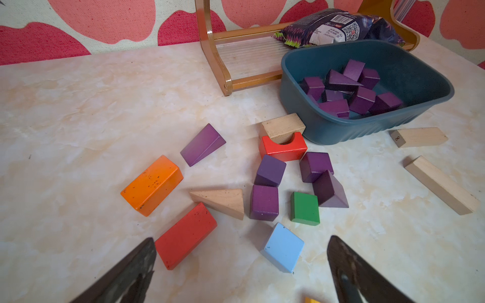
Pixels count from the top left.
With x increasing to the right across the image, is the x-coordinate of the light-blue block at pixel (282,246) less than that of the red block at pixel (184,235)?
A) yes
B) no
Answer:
B
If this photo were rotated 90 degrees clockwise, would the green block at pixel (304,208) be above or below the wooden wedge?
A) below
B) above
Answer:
A
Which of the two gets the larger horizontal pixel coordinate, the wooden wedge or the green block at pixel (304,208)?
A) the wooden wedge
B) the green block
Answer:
B
